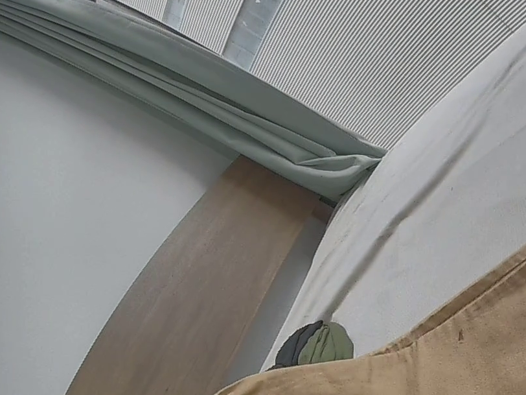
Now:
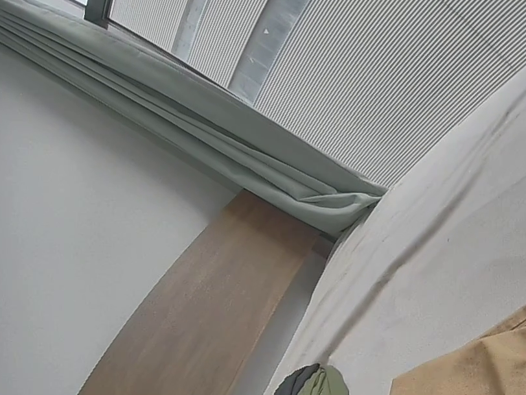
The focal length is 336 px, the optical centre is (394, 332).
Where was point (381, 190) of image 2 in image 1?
[380, 152]
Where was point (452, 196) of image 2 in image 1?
[455, 149]
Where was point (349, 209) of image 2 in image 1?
[349, 171]
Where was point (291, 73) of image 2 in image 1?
[287, 36]
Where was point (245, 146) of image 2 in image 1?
[241, 112]
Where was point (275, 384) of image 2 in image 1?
[278, 345]
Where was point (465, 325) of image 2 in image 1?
[471, 267]
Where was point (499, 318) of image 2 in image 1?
[507, 253]
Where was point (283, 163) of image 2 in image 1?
[280, 127]
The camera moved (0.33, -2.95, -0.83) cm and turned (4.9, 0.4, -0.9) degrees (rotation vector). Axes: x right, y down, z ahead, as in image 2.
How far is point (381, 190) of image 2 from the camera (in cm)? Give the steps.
In image 1: (380, 152)
Lens distortion: too large to triangulate
Estimated depth ≈ 124.5 cm
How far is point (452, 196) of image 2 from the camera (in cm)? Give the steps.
In image 1: (455, 149)
Lens distortion: too large to triangulate
Estimated depth ≈ 59.6 cm
